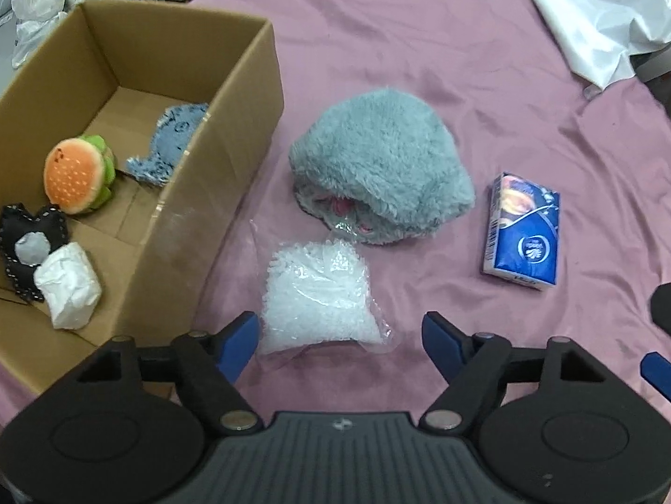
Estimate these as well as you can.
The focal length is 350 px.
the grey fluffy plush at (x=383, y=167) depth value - 0.162m
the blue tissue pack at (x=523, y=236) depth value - 0.202m
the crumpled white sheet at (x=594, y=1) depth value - 0.376m
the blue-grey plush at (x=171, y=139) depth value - 0.193m
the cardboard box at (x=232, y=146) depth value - 0.157m
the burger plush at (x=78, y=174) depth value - 0.169m
